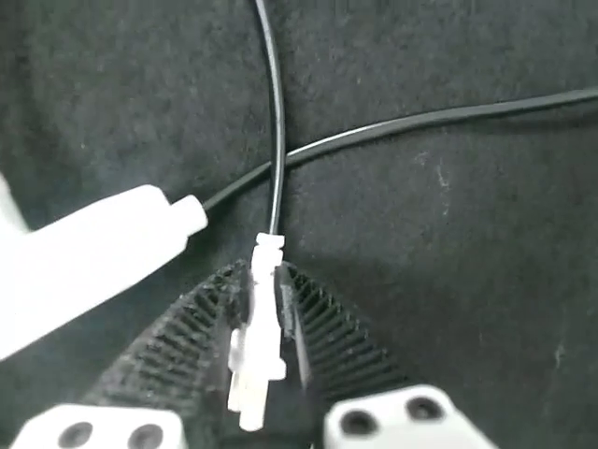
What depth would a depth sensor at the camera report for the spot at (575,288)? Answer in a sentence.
Relative to the camera, the spot at (575,288) sits at a depth of 13.0 cm.
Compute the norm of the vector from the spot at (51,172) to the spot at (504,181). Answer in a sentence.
The actual distance between the spot at (51,172) and the spot at (504,181) is close to 13.1 cm.
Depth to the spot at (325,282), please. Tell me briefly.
The spot at (325,282) is at a depth of 12.7 cm.
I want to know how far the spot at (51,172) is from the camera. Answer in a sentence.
The estimated depth of the spot at (51,172) from the camera is 12.1 cm.
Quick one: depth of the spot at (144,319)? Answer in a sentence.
Seen from the camera, the spot at (144,319) lies at a depth of 12.7 cm.
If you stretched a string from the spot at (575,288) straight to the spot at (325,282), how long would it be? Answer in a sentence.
The distance separating the spot at (575,288) and the spot at (325,282) is roughly 7.7 cm.
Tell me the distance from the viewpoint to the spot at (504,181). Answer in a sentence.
In camera coordinates, the spot at (504,181) has a depth of 12.6 cm.
